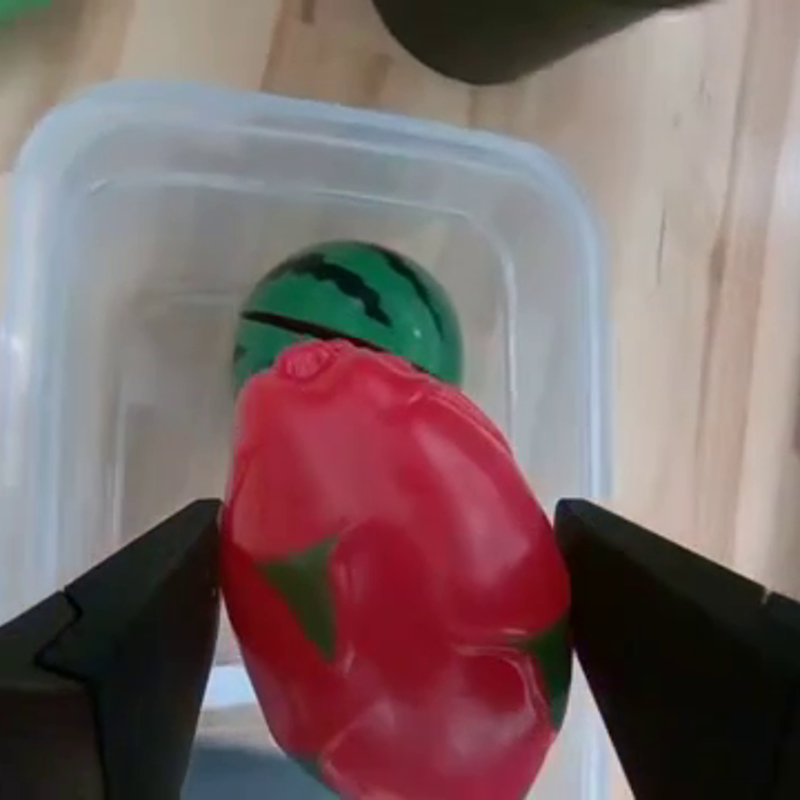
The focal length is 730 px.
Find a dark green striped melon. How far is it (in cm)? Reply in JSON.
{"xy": [347, 292], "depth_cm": 16.8}
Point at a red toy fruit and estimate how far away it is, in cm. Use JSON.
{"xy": [396, 574], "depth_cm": 8.4}
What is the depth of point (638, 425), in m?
0.265
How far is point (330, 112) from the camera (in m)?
0.144
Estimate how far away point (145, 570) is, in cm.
7.9
